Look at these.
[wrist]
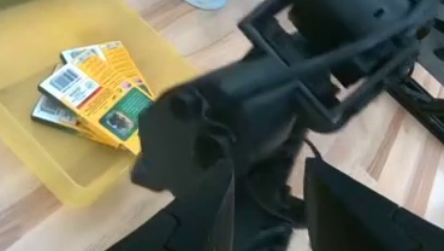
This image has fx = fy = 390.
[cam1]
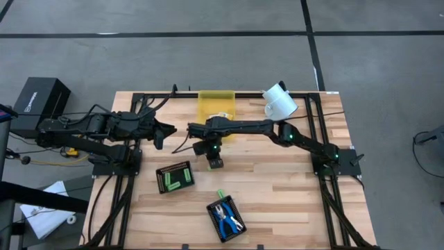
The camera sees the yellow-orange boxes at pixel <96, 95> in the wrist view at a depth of 16.0 in.
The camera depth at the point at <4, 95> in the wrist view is 15.6 in.
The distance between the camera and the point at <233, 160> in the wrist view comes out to 7.7 in.
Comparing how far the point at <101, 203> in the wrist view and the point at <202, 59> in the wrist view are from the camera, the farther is the point at <202, 59> in the wrist view.
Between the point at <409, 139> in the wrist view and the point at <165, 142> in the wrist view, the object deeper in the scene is the point at <409, 139> in the wrist view.
